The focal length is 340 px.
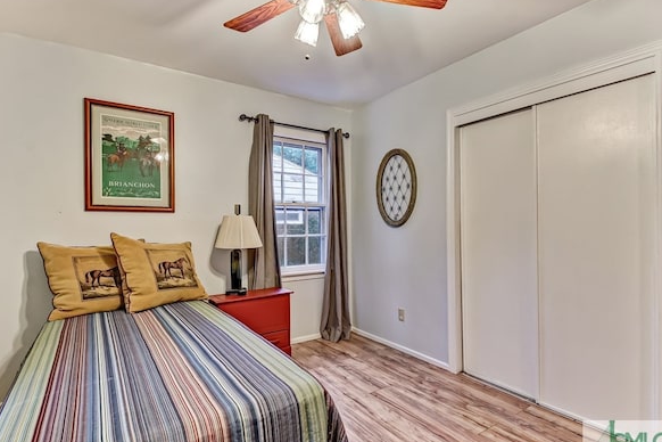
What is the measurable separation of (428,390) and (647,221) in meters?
1.69

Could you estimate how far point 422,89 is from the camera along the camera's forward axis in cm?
304

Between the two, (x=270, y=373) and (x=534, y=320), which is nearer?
(x=270, y=373)

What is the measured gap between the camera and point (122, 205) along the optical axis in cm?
263

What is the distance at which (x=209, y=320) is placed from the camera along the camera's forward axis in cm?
189

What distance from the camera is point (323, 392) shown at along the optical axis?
3.81ft

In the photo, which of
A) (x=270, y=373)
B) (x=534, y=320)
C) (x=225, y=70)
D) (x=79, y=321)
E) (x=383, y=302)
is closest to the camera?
(x=270, y=373)

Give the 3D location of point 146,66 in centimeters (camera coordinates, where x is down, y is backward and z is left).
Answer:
(-121, -276, 146)

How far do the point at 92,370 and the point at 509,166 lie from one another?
2628mm

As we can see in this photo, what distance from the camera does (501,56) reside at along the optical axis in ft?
7.99

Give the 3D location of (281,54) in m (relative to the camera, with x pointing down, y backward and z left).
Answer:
(-1.23, -2.57, 0.36)

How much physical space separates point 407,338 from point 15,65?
3608 mm

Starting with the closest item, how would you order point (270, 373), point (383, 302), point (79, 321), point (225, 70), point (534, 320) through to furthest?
point (270, 373)
point (79, 321)
point (534, 320)
point (225, 70)
point (383, 302)

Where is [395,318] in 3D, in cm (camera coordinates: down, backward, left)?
(94, -330, -62)

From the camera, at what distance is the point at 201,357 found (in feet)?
4.52

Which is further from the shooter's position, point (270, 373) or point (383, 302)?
point (383, 302)

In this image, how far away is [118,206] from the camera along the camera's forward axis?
8.59ft

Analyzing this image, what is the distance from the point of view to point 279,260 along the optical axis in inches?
130

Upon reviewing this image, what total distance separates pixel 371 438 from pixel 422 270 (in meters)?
1.48

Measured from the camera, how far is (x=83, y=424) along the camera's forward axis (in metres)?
0.94

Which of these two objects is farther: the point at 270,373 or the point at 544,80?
the point at 544,80

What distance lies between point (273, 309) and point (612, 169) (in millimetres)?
2447

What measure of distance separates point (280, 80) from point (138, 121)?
120 cm
